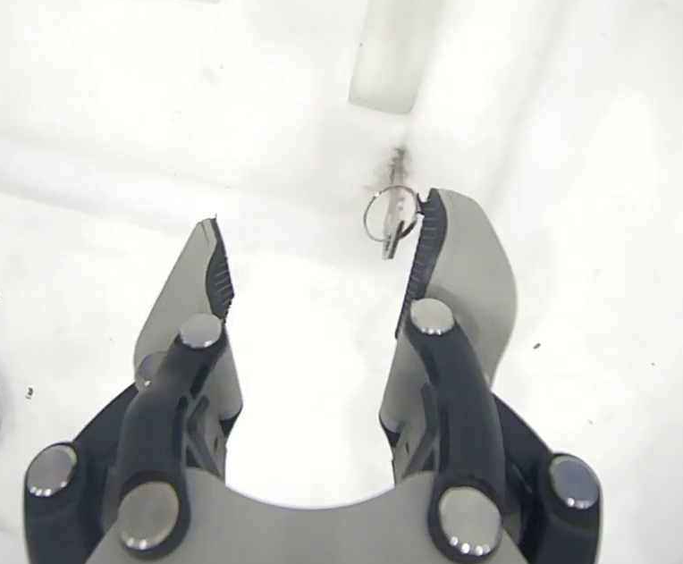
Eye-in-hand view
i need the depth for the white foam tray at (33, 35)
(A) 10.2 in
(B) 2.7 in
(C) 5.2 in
C

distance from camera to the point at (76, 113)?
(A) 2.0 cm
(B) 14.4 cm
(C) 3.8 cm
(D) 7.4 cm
B

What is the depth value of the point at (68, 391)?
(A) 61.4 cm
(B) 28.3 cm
B

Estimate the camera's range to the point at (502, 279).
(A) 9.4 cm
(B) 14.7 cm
A

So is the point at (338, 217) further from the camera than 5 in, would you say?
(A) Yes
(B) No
A

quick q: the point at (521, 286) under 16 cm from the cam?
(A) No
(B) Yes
A

